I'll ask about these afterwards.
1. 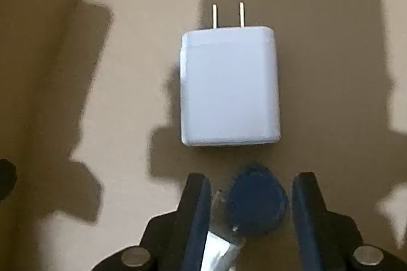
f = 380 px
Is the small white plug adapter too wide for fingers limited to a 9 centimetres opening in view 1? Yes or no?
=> No.
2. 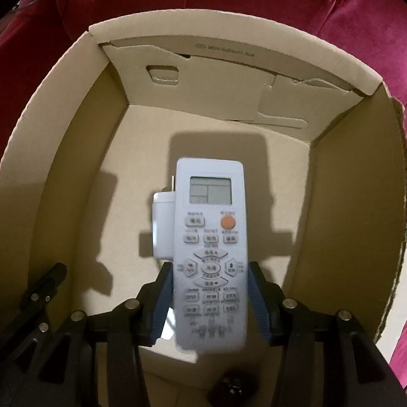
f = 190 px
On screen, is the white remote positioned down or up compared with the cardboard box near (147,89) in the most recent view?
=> down
